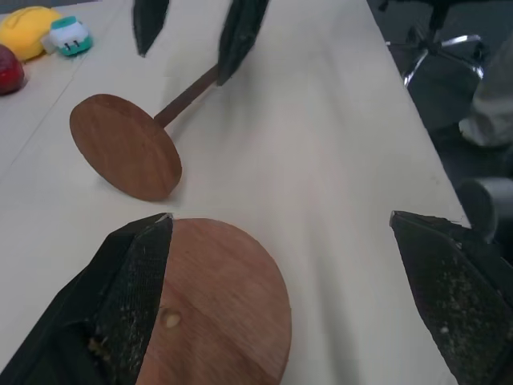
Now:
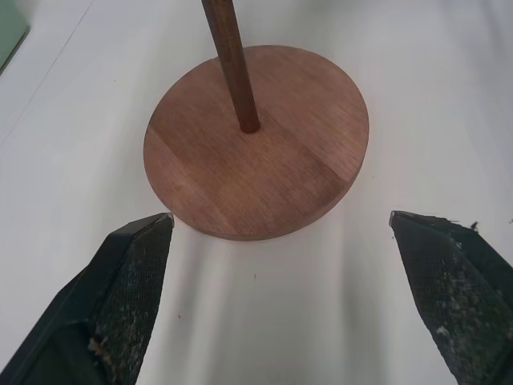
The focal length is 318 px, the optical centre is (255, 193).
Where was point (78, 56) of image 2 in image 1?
out of view
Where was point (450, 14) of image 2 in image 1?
[346, 168]
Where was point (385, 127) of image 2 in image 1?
[308, 298]
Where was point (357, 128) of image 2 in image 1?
[278, 309]
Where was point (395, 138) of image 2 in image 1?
[319, 309]
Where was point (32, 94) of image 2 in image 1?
out of view
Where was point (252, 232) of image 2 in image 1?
out of view
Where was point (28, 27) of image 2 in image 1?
out of view
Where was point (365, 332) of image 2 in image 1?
out of view
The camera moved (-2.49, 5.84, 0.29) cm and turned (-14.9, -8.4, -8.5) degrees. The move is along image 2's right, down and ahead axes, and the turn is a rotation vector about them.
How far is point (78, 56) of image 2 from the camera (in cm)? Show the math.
Same point in image 1: out of view, so can't triangulate
Depth by eye ≈ 28.1 cm
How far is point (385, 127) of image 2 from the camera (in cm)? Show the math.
Same point in image 1: (308, 298)
Lens distortion: small
Corrected for the turn = (308, 298) rotated by (14.9, 8.4, 8.5) degrees = (343, 224)
Parallax in y = 224 - 127 = 97 px
Pixels from centre = 224 - 193 = 31 px
Depth = (focal length × move down - pixels from centre × move ahead) / parallax = (318 × 5.84 - 31 × 0.29) / 97 = (1857.12 - 8.99) / 97 = 1848.13 / 97 = 19.1 cm
